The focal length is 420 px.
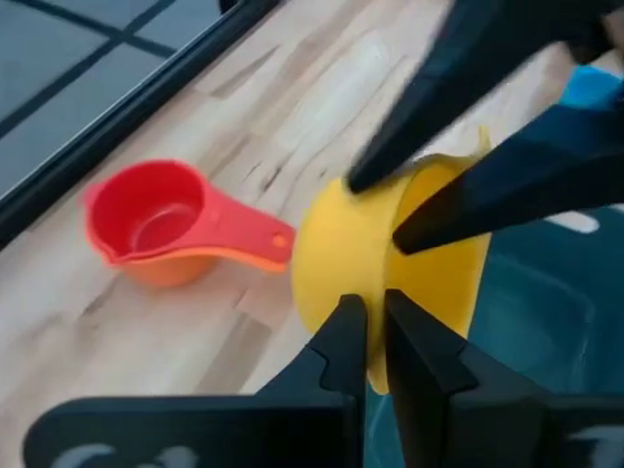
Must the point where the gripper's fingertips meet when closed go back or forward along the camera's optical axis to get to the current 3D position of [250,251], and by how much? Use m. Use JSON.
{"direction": "forward", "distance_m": 0.170}

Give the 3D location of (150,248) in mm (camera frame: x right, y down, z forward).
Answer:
(-120, 11, 319)

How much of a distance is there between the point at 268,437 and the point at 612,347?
326mm

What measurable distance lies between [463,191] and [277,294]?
8.56 inches

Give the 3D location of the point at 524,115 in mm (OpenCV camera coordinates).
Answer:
(216, -121, 415)

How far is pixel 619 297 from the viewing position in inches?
11.19

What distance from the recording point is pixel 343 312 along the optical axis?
91mm

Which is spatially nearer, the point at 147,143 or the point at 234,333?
the point at 234,333

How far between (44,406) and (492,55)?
1.038 ft

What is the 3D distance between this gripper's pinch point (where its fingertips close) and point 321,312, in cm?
1.7

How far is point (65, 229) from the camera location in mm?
346

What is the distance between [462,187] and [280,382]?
8.0 centimetres

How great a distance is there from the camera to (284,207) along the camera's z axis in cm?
35.7

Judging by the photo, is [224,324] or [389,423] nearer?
[389,423]

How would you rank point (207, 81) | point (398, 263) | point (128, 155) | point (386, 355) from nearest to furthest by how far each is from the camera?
1. point (386, 355)
2. point (398, 263)
3. point (128, 155)
4. point (207, 81)

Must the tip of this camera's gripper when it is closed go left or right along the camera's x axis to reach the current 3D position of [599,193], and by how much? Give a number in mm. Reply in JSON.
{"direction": "right", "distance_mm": 56}

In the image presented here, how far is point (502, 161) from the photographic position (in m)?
0.11

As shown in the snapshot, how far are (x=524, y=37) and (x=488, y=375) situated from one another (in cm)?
7.2

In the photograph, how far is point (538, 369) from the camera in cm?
27.8

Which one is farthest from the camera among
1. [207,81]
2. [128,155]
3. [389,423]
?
[207,81]

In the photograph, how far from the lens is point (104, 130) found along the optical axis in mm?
384

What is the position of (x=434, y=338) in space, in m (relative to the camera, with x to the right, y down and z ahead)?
(0.023, 0.019, 0.076)

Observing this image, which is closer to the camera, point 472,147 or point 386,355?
point 386,355

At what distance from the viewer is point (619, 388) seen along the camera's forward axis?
9.78 inches

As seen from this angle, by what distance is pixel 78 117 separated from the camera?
151.8 centimetres

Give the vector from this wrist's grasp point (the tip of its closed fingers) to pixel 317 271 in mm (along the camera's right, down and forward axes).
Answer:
(-14, -9, 12)

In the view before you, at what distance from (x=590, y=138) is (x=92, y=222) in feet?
0.93
